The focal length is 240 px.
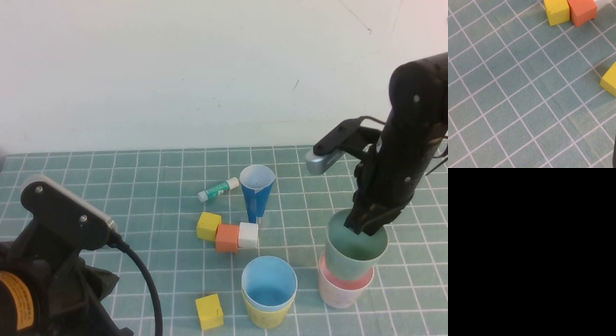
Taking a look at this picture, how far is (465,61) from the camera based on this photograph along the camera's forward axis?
0.42 metres

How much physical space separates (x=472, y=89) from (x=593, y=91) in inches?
7.74

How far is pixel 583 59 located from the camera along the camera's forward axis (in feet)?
1.25

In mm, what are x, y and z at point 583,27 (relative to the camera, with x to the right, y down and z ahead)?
(87, -95, 398)

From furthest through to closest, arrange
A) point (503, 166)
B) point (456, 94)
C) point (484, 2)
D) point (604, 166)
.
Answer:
point (484, 2) → point (456, 94) → point (503, 166) → point (604, 166)

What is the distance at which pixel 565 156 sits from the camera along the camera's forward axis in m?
0.34

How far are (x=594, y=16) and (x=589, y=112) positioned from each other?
161 millimetres

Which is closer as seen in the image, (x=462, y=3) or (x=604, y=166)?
(x=604, y=166)

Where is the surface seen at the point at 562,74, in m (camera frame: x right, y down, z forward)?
(0.049, -0.015, 0.380)

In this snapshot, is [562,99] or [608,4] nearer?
[562,99]

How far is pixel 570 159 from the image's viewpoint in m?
0.34

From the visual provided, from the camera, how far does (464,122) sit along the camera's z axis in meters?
0.38

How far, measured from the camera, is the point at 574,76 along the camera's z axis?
376 mm

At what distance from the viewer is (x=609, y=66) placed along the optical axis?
371mm

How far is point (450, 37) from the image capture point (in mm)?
437

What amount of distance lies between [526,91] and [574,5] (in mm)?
154

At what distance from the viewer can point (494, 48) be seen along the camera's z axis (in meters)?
0.41

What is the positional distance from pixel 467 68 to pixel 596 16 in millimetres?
236

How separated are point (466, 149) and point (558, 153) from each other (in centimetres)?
14.3

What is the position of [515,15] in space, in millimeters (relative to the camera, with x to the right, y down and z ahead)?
(-29, -123, 428)

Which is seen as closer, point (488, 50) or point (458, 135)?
point (458, 135)

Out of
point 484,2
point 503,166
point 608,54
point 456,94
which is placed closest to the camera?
point 503,166

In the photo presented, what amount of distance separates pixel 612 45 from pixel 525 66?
146 millimetres
